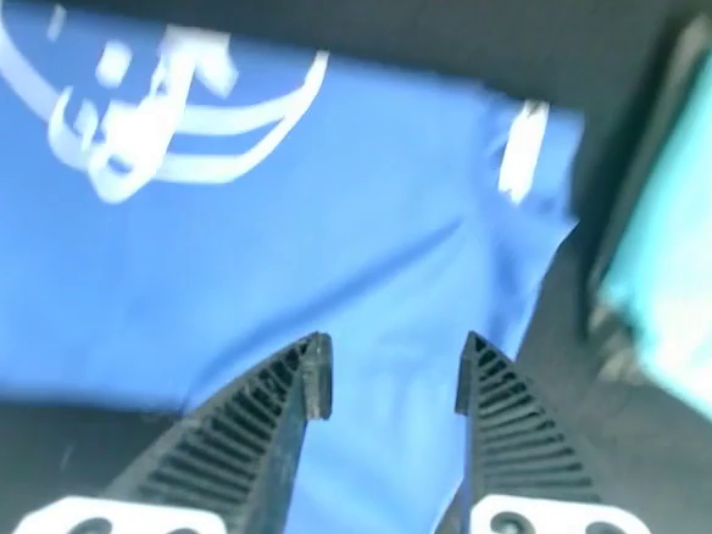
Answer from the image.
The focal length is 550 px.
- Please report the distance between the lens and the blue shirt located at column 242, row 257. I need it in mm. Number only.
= 250
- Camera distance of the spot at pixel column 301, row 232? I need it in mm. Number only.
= 250
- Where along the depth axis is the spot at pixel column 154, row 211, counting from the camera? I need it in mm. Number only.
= 247
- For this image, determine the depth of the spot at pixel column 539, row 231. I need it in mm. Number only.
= 252
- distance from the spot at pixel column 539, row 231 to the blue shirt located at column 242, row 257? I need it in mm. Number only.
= 137
